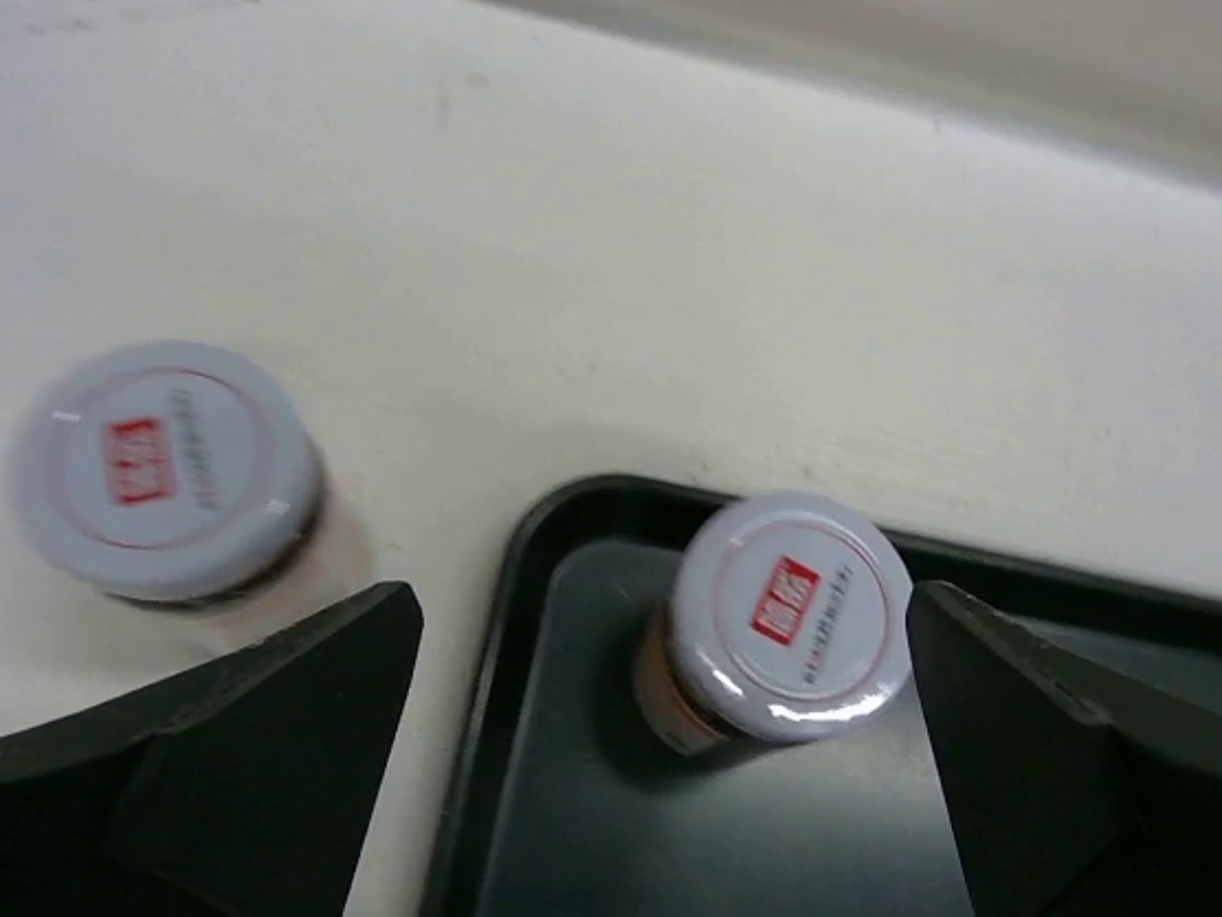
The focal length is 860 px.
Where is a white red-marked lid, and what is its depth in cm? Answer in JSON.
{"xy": [168, 473], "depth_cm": 19.3}
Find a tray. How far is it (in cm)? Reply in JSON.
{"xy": [618, 880], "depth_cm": 26.7}
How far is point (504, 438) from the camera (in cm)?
31.2
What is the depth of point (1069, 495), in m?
0.350
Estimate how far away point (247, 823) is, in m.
0.094
